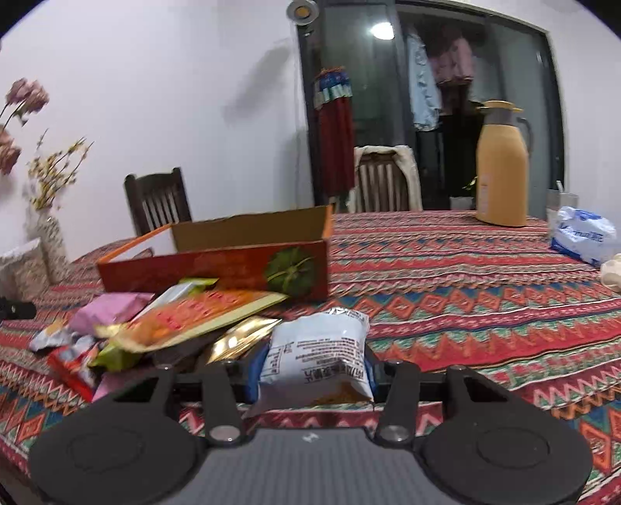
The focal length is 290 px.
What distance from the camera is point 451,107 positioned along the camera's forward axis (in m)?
2.55

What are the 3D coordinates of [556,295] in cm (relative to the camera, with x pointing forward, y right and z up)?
(25.8, 30.0, -1.8)

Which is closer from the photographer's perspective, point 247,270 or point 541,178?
point 247,270

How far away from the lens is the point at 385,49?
1.61 meters

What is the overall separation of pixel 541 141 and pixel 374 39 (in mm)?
1621

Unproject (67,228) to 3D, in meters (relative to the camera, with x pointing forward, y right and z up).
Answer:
(0.621, -0.730, 0.154)

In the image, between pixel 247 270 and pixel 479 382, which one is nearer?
pixel 479 382

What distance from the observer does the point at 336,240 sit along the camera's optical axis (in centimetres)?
53.4

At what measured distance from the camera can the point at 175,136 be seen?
1205 mm

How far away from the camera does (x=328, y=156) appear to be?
1.51m

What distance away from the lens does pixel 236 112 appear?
1748mm

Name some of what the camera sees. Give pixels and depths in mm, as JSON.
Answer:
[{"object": "patterned tabletop", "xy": [466, 280], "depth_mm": 323}, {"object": "yellow thermos", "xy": [501, 167], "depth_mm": 516}, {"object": "open red cardboard box", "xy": [217, 264], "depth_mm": 302}, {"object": "orange packet", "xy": [186, 317], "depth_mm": 194}, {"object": "white snack packet", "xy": [316, 352], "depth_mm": 104}]

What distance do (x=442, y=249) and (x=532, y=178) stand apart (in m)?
2.31

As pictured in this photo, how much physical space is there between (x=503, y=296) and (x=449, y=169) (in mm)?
3541

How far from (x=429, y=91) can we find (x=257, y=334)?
2.76m

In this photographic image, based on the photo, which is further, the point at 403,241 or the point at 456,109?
the point at 456,109

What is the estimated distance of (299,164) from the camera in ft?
6.27

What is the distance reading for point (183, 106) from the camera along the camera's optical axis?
1.24 m
